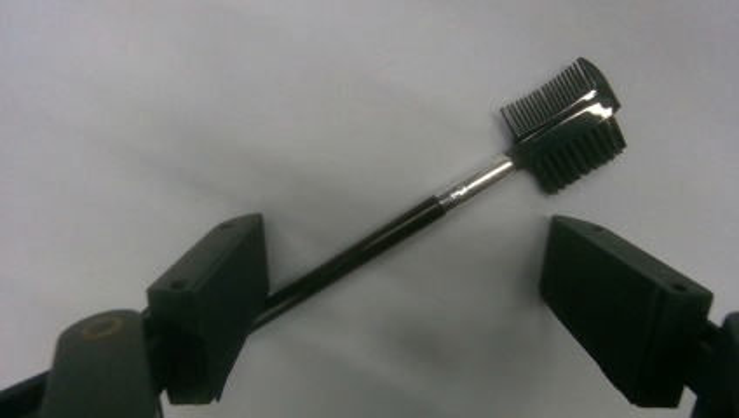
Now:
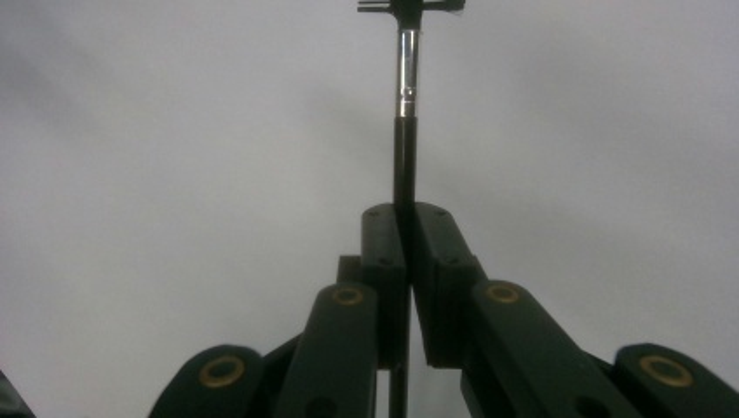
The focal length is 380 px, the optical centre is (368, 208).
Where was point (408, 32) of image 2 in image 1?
moved
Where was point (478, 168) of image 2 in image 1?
[600, 37]
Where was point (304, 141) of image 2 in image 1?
[294, 60]
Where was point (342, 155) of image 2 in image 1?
[369, 69]
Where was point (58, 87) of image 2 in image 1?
out of view
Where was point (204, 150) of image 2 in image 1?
[122, 119]
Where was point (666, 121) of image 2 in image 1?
out of view
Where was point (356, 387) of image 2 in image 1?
on the gripper
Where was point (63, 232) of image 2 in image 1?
out of view
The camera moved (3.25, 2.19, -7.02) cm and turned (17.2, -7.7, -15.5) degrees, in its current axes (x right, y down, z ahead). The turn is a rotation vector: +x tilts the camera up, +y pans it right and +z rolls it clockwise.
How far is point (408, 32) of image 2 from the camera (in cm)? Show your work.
In image 1: it moved, so can't triangulate
Depth by eye: about 8.9 cm
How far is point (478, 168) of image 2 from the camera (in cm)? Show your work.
In image 1: (600, 37)
Lens distortion: small
Corrected for the turn = (600, 37) rotated by (-17.2, 7.7, 15.5) degrees = (683, 225)
Parallax in x = 683 - 478 = 205 px
Pixels from centre = 683 - 368 = 315 px
Depth = (focal length * move right - pixels from centre * move ahead) / parallax = (380 * 3.25 - 315 * (-7.02)) / 205 = (1235 - (-2211.3)) / 205 = 3446.3 / 205 = 16.8 cm
